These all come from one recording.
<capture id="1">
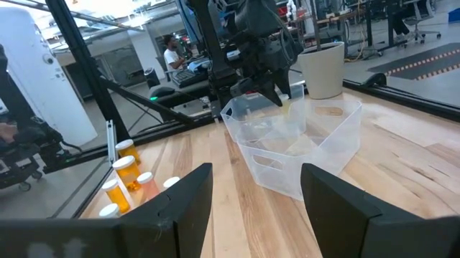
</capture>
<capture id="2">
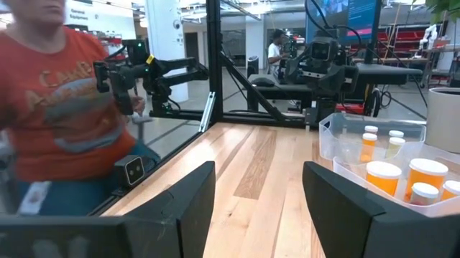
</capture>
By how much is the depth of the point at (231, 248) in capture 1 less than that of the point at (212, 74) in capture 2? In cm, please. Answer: 49.0
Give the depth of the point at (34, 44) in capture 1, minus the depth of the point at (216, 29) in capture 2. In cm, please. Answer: 239.4
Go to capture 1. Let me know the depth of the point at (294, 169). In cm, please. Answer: 31.8
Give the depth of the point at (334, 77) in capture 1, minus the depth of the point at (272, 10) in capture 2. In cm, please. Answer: -326.7
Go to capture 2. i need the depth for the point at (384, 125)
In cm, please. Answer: 57.8
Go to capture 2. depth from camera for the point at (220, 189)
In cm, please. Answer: 43.9
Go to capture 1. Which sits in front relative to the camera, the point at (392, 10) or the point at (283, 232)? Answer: point at (283, 232)
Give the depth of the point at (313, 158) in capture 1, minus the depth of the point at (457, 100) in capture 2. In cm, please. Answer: -21.8
